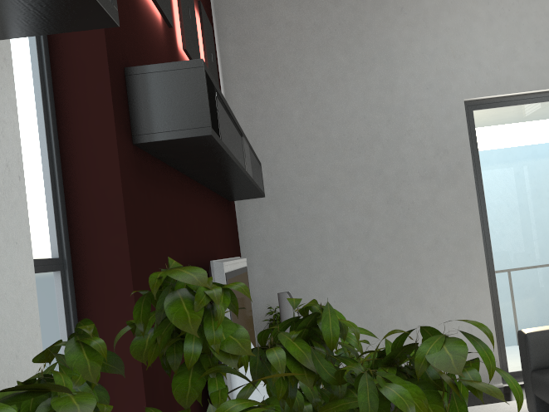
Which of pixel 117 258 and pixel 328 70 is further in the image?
pixel 328 70

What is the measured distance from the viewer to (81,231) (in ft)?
8.60

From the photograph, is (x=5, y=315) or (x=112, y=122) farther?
(x=112, y=122)

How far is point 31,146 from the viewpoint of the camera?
2.42m

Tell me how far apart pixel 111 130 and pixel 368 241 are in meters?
4.44

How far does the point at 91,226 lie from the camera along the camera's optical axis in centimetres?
262

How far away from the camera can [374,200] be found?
268 inches

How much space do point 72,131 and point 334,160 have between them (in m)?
4.40

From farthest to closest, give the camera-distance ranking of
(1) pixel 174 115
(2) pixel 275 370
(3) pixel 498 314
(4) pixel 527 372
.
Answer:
(3) pixel 498 314 → (4) pixel 527 372 → (1) pixel 174 115 → (2) pixel 275 370

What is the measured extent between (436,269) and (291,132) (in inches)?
73.1

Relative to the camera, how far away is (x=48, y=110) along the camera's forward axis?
2600 millimetres

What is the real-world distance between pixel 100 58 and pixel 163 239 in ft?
2.96

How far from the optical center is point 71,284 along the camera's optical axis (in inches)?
102

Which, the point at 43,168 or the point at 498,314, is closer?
the point at 43,168

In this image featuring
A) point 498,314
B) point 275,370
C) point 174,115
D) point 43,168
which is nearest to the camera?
point 275,370

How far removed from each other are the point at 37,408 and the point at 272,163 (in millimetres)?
6041

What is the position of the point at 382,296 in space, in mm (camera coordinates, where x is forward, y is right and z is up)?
(6763, 1000, -835)

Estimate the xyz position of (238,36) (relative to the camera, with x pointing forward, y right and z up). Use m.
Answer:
(6.96, -0.33, 1.59)

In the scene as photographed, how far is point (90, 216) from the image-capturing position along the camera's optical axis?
2.62 metres

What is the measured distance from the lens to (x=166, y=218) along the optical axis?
339 cm

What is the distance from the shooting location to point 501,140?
22.6ft

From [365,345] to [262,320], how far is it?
98cm

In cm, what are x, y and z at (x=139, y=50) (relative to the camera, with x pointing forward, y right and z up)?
(324, -58, 67)
